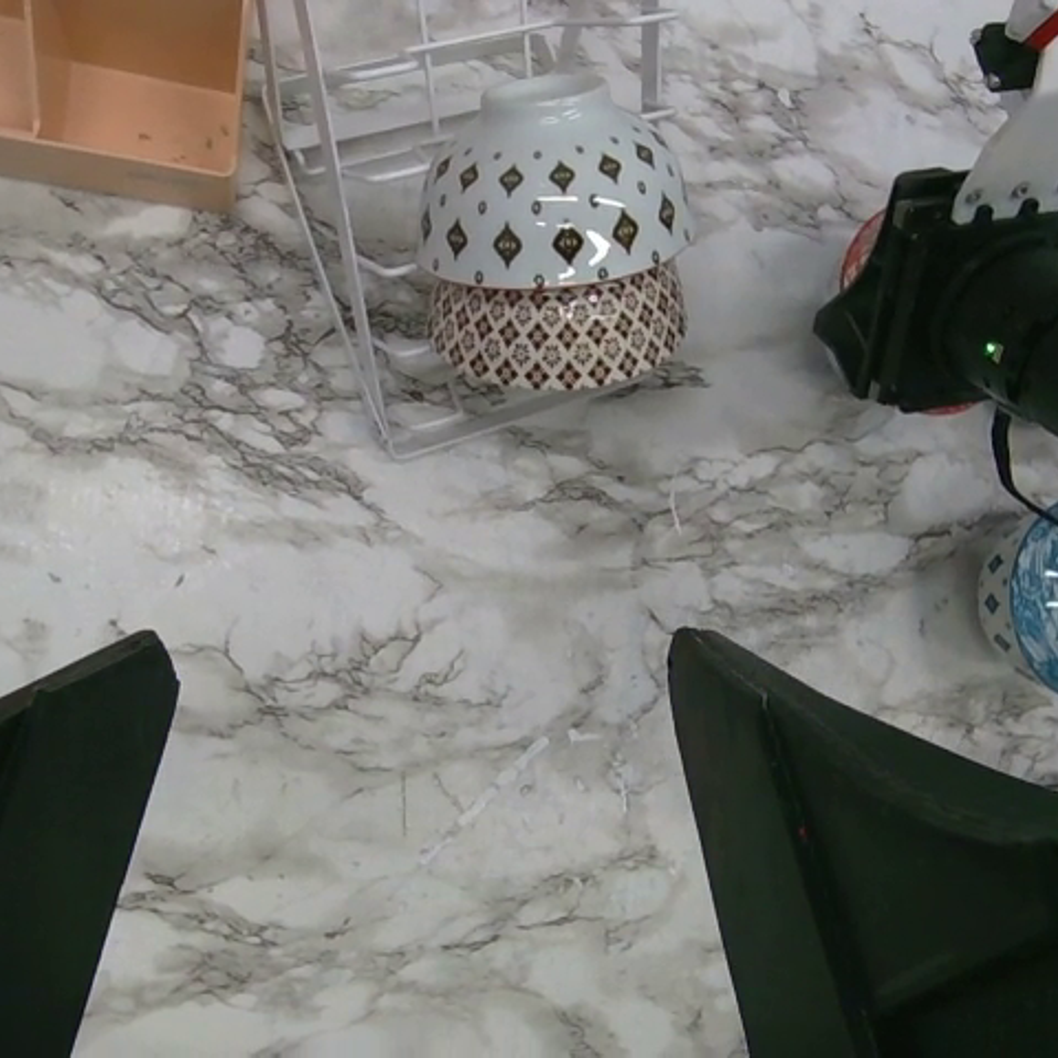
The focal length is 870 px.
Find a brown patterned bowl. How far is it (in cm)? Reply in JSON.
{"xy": [594, 336], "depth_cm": 33.5}
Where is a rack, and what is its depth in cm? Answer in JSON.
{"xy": [406, 397], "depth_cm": 44.5}
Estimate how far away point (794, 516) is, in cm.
50.1
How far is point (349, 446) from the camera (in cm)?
43.6
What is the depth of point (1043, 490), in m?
0.55
